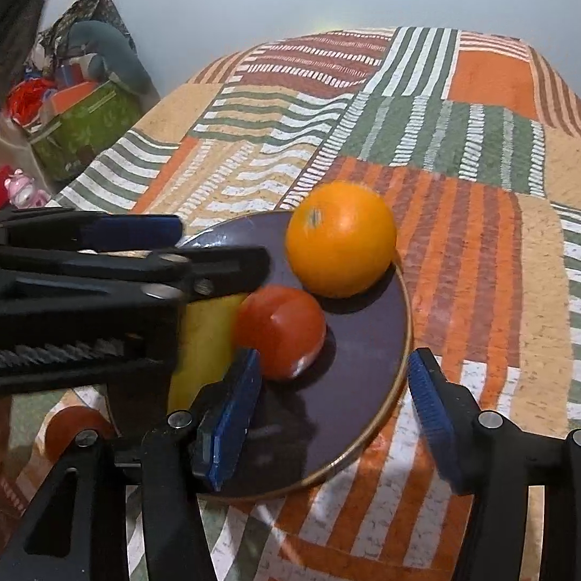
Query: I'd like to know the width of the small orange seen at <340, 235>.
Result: It measures about 6.0 centimetres.
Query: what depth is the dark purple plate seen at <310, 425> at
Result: Maybe 14.4 centimetres.
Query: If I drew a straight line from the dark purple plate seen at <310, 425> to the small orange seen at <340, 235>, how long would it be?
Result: The distance is about 9.2 centimetres.
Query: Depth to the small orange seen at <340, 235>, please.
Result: About 16.1 centimetres.
